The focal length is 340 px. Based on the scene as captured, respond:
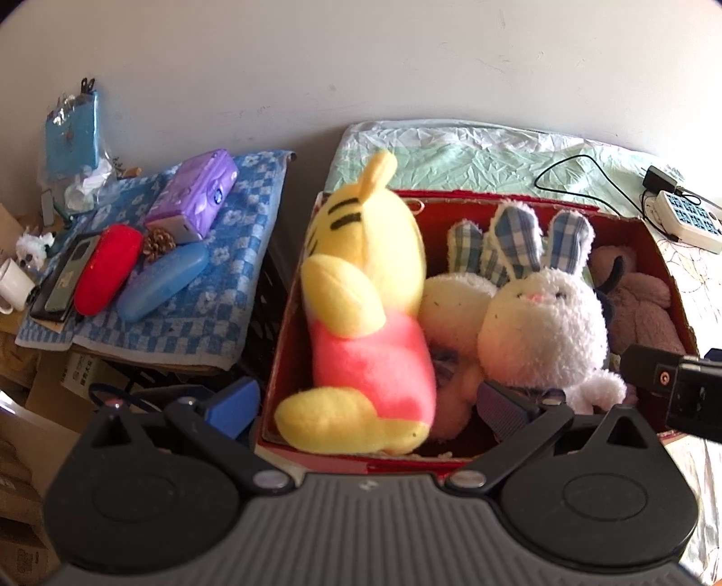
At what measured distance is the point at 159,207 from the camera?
0.400 metres

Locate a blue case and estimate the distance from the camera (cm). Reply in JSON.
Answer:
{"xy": [163, 280], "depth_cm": 36.1}

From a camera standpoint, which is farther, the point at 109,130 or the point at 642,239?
the point at 109,130

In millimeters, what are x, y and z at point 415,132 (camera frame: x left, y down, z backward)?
(-74, -287, -520)

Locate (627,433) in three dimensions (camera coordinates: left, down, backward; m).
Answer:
(-0.073, 0.038, -0.069)

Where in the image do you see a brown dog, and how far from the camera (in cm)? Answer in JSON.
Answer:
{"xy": [641, 302], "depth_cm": 19.6}

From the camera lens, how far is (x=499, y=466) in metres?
0.062

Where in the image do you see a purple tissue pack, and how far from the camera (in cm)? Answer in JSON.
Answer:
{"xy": [194, 199], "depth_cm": 40.3}

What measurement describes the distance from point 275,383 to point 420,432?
77 mm

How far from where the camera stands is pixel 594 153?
0.472 meters

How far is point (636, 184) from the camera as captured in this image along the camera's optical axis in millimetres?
445

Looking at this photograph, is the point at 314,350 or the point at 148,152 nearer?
the point at 314,350

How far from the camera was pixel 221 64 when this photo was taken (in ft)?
1.505

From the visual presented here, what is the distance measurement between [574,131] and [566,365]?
596mm

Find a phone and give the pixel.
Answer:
[68, 280]

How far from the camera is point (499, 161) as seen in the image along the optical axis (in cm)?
47.7

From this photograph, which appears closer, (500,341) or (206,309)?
(500,341)

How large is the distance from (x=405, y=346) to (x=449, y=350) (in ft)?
0.167

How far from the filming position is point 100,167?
0.521 meters

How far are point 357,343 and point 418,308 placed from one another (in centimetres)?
5.8

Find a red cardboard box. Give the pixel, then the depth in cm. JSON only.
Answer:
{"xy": [451, 199], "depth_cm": 23.8}

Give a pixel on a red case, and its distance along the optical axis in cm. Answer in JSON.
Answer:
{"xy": [108, 266], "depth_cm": 35.8}

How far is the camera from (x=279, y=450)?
0.150 m
